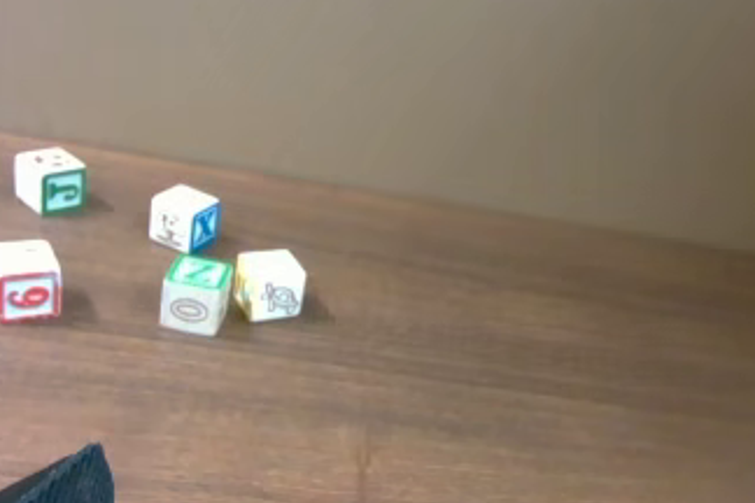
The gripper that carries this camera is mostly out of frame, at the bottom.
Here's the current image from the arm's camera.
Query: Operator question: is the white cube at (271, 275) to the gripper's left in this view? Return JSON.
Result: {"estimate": true}
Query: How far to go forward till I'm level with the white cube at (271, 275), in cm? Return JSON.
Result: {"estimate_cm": 30.3}
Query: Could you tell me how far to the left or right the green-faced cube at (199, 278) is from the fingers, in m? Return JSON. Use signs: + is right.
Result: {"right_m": -0.152}
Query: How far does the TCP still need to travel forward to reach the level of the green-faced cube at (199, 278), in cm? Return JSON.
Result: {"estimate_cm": 28.1}
